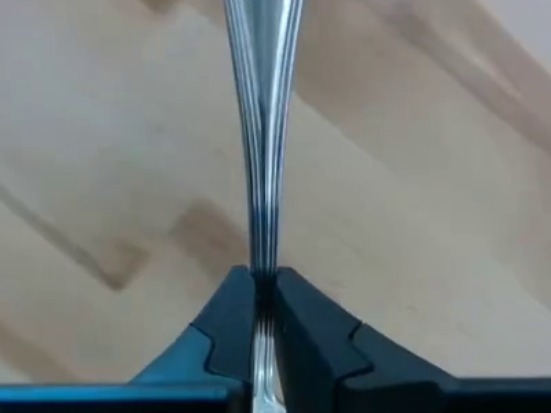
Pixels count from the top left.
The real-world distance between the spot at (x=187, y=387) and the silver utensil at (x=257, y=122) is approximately 2.8 in.
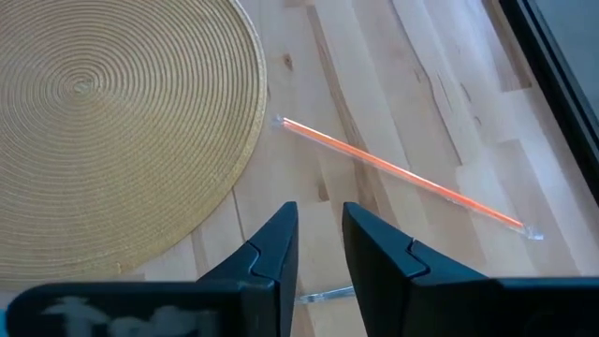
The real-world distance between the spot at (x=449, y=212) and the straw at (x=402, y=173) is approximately 2.3 in.
